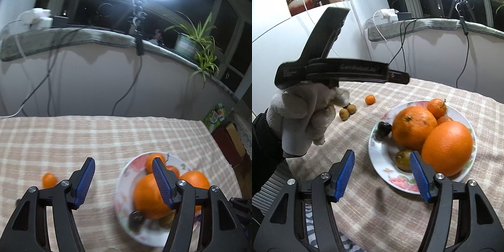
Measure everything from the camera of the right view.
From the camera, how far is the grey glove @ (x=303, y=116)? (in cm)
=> Around 13 cm.
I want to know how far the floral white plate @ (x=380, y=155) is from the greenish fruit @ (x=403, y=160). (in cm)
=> About 4 cm, straight-line.
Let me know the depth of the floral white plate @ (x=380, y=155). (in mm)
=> Maybe 185 mm.
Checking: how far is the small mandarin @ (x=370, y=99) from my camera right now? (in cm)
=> The depth is 32 cm.
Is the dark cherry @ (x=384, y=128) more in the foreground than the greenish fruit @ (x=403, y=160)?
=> No.
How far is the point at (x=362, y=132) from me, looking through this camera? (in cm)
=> It's 26 cm away.
